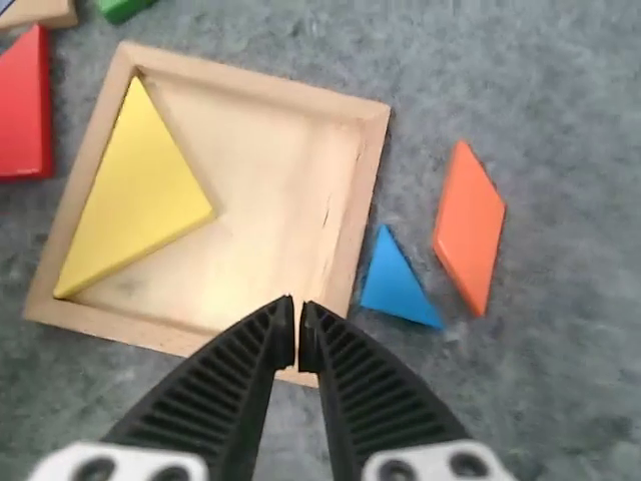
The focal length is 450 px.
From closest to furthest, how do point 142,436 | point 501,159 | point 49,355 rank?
point 142,436, point 49,355, point 501,159

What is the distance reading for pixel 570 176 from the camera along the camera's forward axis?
0.662 ft

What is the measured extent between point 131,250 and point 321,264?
0.074 meters

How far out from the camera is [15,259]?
0.184 metres

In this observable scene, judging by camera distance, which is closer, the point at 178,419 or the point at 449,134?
the point at 178,419

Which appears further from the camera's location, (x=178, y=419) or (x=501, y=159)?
(x=501, y=159)

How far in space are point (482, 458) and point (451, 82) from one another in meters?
0.175

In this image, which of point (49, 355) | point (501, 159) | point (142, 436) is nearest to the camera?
point (142, 436)

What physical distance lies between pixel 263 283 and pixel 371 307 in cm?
4.5

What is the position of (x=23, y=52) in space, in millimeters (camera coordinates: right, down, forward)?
(-130, -80, 190)

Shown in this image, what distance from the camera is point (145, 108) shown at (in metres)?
0.187

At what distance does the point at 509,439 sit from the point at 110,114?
0.683 feet

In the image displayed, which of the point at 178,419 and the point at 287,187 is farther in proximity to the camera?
the point at 287,187

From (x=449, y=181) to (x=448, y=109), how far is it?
3.8cm

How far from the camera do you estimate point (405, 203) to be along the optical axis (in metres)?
0.195

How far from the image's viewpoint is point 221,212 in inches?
7.44

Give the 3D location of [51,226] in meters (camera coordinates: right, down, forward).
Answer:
(-0.115, -0.006, 0.187)

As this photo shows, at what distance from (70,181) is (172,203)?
0.138 ft

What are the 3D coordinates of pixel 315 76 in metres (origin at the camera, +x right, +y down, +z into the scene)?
(-0.006, -0.075, 0.205)

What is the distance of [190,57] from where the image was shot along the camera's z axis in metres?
0.194

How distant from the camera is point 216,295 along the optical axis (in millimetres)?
183

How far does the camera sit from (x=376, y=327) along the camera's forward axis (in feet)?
0.608

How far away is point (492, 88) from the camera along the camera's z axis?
209 mm
